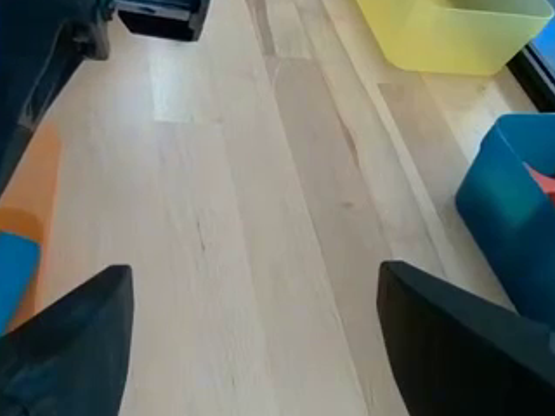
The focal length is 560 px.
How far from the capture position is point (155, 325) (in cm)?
29.3

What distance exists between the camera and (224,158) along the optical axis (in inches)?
14.94

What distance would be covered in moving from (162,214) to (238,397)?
0.384 ft

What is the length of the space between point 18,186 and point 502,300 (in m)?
0.301

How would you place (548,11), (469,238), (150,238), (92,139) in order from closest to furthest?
(150,238), (92,139), (469,238), (548,11)

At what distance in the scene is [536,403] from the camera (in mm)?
68

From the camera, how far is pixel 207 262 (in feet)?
1.068

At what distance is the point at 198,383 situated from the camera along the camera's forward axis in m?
0.281

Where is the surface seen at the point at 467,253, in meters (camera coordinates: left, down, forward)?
(-0.122, 0.030, 0.390)

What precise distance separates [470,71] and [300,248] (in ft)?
0.881

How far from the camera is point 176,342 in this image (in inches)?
11.43

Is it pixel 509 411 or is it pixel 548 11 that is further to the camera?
pixel 548 11

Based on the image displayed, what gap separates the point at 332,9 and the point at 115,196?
0.308 m

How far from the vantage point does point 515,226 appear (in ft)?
1.198

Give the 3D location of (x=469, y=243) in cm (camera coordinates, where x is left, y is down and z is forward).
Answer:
(-12.5, 2.3, 39.6)

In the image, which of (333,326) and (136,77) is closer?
(333,326)

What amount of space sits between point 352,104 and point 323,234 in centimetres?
13.6

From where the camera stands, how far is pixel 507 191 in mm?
368

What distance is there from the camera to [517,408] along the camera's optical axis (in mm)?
71

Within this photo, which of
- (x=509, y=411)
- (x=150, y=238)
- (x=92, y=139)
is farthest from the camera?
(x=92, y=139)

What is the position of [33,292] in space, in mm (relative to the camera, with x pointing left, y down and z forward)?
(128, 44, 280)

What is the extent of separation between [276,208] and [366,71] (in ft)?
0.603

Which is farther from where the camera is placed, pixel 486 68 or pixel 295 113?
pixel 486 68
